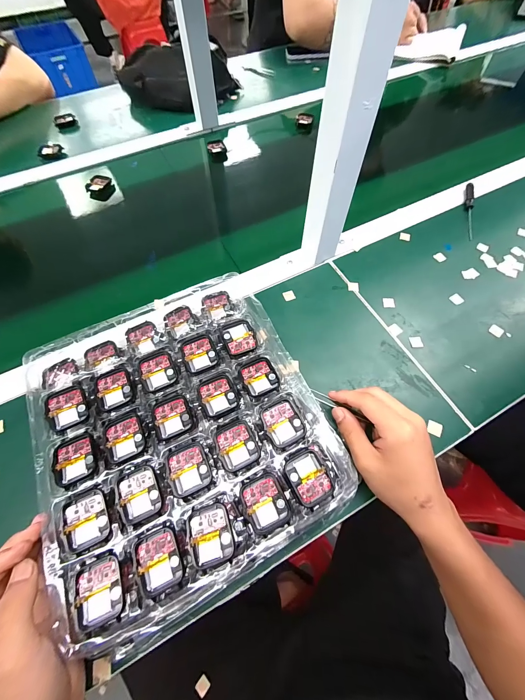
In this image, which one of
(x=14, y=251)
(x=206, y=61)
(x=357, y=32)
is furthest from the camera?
(x=14, y=251)

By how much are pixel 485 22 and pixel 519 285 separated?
142.3cm

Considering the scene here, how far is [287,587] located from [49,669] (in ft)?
1.674

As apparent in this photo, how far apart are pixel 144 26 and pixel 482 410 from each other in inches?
114.47

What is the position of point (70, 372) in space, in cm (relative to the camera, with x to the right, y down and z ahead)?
(-21.6, 2.5, 31.2)

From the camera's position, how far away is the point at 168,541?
0.781 feet

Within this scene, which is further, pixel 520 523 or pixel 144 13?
pixel 144 13

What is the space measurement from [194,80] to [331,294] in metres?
0.525

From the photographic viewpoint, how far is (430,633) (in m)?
0.383

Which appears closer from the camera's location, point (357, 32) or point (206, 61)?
point (357, 32)

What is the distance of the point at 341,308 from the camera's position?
1.318 feet

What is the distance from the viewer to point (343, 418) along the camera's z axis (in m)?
0.294

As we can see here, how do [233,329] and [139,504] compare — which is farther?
[233,329]

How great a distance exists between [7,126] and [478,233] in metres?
1.079

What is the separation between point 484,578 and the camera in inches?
9.80

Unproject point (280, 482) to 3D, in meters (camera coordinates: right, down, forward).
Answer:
(0.016, 0.122, 0.256)

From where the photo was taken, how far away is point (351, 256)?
17.61 inches

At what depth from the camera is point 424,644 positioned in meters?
0.375

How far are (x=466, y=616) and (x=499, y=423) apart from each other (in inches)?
13.42

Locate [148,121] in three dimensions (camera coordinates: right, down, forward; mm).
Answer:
(-299, -600, 730)

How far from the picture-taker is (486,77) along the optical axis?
3.450 ft

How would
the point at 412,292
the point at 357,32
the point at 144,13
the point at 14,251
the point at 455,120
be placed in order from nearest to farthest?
the point at 357,32, the point at 412,292, the point at 14,251, the point at 455,120, the point at 144,13

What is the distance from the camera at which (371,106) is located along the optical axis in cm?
26.7
